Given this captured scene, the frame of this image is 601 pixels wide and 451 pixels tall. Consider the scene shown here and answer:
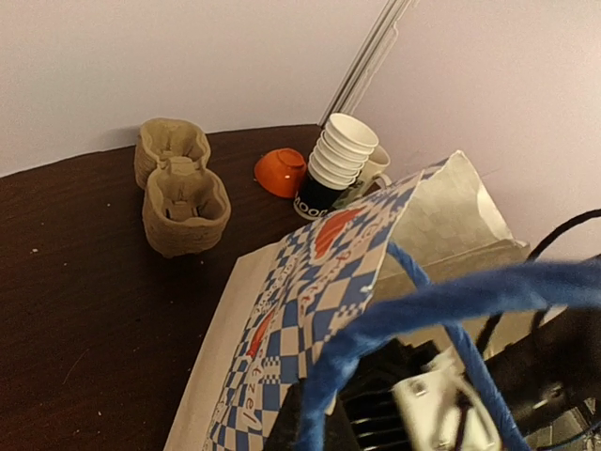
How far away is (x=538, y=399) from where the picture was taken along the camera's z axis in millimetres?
123

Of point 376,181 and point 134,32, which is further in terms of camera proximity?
point 376,181

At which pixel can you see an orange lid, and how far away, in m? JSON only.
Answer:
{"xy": [283, 171], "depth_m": 0.586}

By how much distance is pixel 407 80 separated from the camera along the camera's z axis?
28.16 inches

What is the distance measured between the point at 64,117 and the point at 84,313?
321 millimetres

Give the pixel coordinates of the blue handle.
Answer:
(441, 301)

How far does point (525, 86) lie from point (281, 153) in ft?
1.808

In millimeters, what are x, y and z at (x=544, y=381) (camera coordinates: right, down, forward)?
(125, 78, 124)

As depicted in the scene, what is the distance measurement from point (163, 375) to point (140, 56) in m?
0.473

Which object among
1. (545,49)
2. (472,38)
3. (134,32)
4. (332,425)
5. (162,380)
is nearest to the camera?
(332,425)

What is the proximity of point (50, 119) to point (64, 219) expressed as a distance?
17.1 centimetres

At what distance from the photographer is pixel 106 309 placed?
331 mm

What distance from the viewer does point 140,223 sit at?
1.411ft

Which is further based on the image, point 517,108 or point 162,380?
point 517,108

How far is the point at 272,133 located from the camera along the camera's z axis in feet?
2.431

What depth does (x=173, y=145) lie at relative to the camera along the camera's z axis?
0.458 m

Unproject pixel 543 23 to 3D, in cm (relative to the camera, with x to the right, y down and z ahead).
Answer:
(49.6, -45.0, 43.8)

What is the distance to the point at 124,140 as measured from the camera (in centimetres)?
50.3

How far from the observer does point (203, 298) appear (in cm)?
40.5
